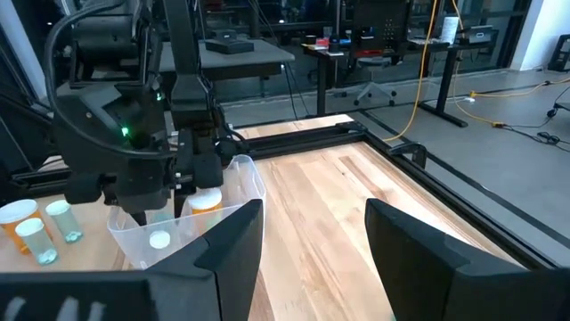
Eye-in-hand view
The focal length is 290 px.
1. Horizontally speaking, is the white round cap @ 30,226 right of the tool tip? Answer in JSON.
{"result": false}
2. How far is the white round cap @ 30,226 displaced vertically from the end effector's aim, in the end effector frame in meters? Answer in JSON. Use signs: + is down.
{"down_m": 0.151}
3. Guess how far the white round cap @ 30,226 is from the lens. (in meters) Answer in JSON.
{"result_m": 0.362}
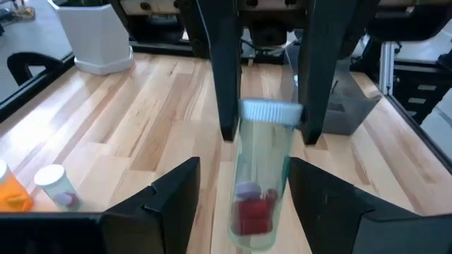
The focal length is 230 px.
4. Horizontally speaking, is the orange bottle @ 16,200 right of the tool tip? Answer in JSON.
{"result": false}
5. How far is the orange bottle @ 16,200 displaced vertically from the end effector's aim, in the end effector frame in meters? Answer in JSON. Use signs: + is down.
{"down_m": 0.109}
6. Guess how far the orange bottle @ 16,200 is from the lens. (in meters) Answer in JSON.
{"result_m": 0.257}
